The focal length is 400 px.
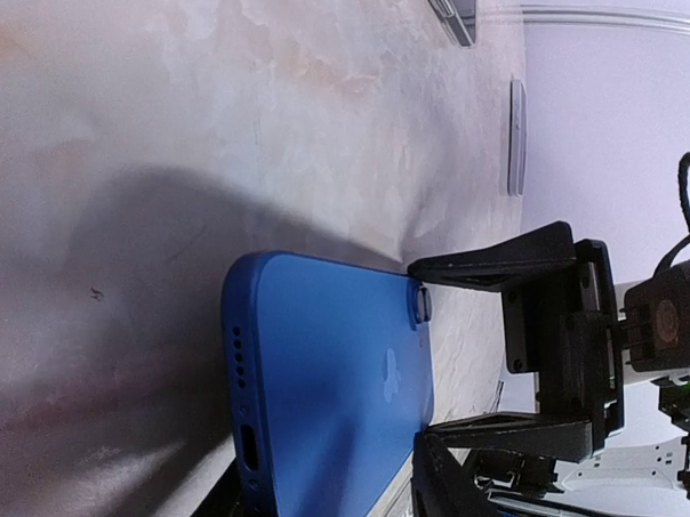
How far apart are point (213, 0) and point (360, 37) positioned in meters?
0.070

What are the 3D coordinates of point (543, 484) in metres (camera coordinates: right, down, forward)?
(0.287, 0.327, 0.473)

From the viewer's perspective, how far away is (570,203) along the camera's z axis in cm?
65.1

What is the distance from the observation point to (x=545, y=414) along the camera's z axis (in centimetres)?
17.0

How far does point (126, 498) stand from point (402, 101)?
17.4 centimetres

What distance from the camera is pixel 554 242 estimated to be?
0.561 feet

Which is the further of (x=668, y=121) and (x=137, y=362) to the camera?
(x=668, y=121)

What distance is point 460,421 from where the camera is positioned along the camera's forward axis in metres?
0.176

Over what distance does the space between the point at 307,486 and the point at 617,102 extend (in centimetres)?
79.0

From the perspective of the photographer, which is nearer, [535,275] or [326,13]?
[326,13]

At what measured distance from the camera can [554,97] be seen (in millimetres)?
645

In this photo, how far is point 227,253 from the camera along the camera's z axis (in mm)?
93

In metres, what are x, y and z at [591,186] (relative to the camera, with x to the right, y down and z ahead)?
(0.444, -0.128, 0.628)

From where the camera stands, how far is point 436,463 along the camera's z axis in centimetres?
8.8

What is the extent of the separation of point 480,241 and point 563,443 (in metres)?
0.221

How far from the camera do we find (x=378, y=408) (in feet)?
0.395

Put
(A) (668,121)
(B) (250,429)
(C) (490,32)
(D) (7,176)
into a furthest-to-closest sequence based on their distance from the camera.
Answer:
1. (A) (668,121)
2. (C) (490,32)
3. (B) (250,429)
4. (D) (7,176)

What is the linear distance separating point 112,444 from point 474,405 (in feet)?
1.568

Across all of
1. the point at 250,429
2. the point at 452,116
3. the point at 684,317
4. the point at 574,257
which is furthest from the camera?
the point at 452,116

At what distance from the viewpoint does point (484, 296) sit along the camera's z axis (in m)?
0.400

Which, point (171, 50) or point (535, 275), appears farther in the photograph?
point (535, 275)

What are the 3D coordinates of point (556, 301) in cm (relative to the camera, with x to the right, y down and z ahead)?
(10.8, 2.2, 18.7)

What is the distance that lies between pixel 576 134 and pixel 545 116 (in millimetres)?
67
